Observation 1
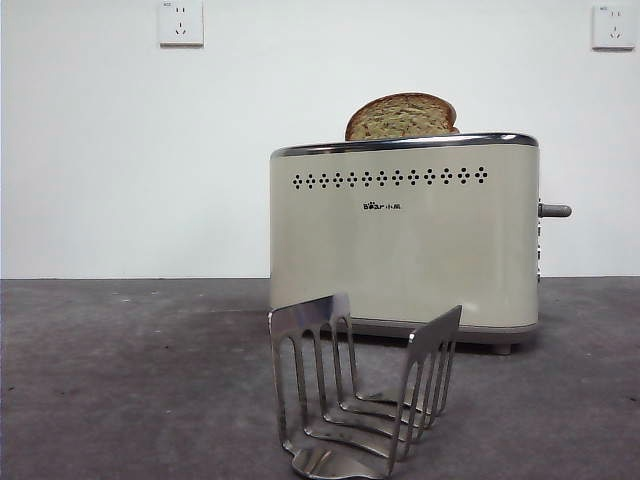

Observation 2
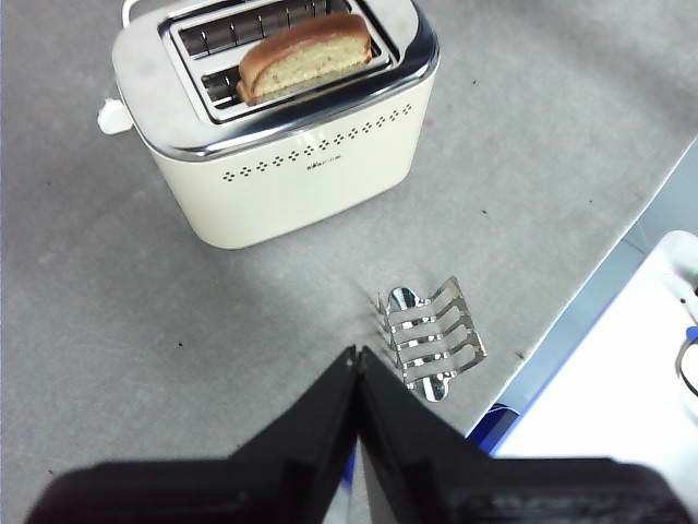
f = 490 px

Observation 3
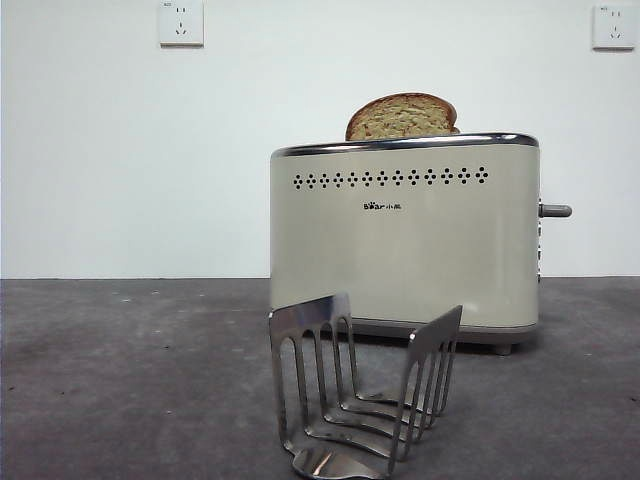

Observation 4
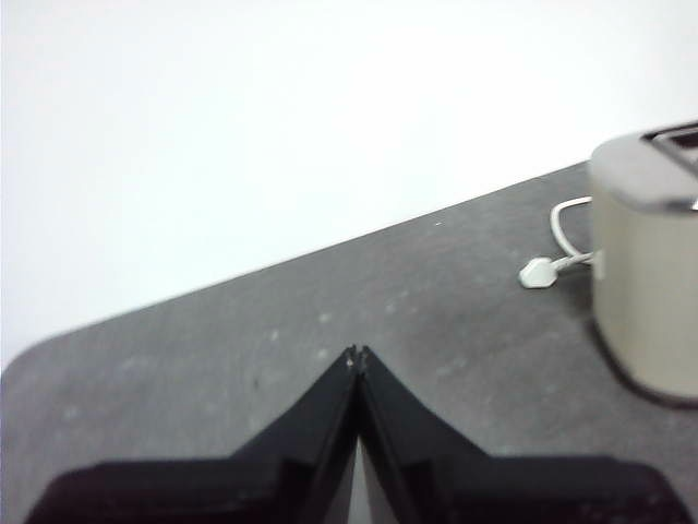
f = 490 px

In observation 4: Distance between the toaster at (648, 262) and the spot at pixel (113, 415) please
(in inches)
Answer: about 20.9 inches
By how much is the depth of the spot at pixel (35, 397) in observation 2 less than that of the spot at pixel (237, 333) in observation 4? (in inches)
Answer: 6.9 inches
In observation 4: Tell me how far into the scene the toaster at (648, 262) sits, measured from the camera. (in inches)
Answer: about 12.9 inches
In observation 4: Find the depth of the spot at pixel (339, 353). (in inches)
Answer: about 21.3 inches
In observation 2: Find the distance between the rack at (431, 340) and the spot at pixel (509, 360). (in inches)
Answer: about 3.1 inches
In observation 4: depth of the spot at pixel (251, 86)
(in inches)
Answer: about 25.8 inches
